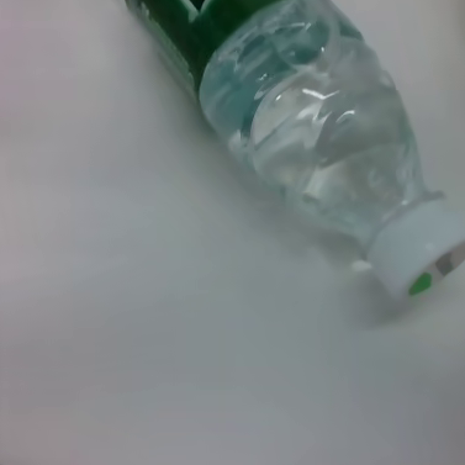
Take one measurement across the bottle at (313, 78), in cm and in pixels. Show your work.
True size ≈ 5.7 cm
Endpoints: (226, 144), (363, 41)
Size in pixels = √((363 − 226)² + (144 − 41)²) = 171 px
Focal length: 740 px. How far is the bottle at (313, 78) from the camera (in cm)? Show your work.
Distance = focal length × true size / size in pixels = 740 × 5.7 / 171 = 24.7 cm
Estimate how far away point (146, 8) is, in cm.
26.0
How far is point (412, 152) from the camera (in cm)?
24.0
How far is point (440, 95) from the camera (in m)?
0.32
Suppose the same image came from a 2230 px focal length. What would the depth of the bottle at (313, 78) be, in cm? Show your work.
Distance = focal length × true size / size in pixels = 2230 × 5.7 / 171 = 74.3 cm
